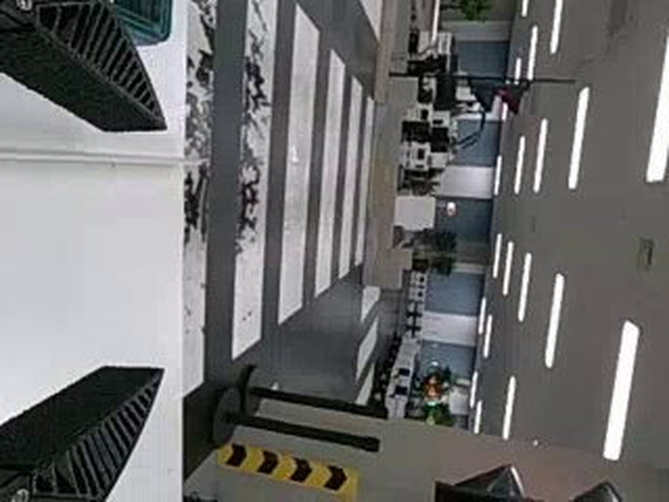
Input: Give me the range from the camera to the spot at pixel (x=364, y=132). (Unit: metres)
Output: ~5.81 metres
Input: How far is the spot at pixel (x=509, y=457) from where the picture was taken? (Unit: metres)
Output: ~2.71 metres
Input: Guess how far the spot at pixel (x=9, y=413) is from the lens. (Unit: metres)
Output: ~0.40 metres
